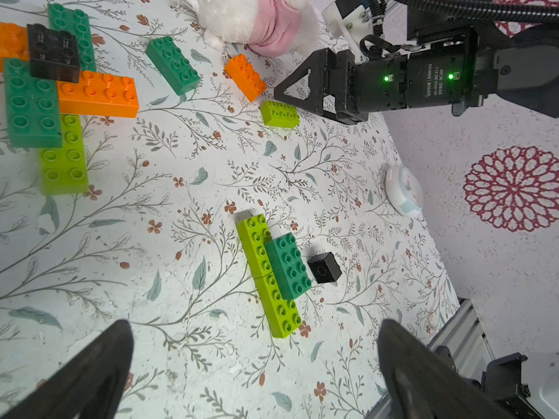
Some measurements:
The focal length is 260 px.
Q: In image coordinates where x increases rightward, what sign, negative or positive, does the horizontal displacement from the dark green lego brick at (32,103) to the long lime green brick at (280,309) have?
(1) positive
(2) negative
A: 1
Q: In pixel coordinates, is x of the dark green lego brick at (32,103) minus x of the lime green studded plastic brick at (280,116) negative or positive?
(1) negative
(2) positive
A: 1
